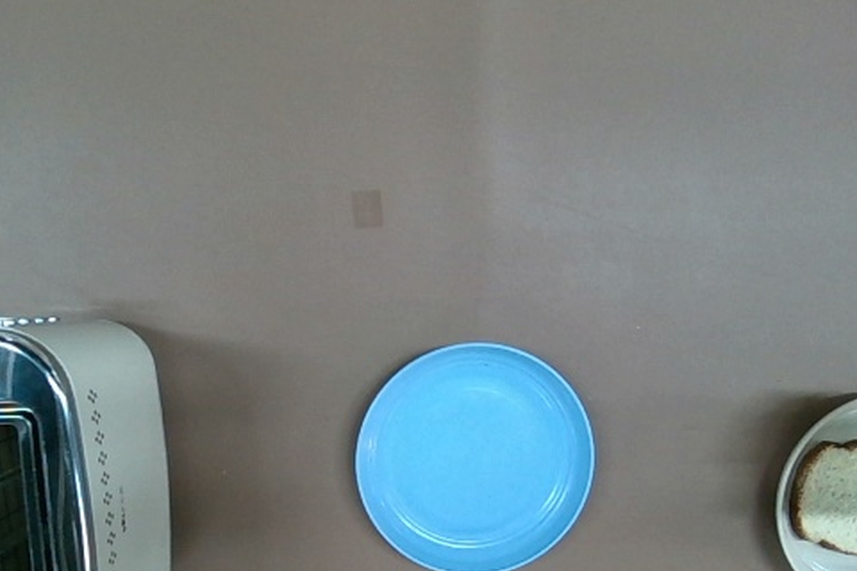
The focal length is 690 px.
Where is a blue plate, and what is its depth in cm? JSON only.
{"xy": [475, 438], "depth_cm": 58.7}
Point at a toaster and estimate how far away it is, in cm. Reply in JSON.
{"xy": [36, 411], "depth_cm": 39.5}
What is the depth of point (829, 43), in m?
0.562
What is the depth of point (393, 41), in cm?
54.7
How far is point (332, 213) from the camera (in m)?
0.563
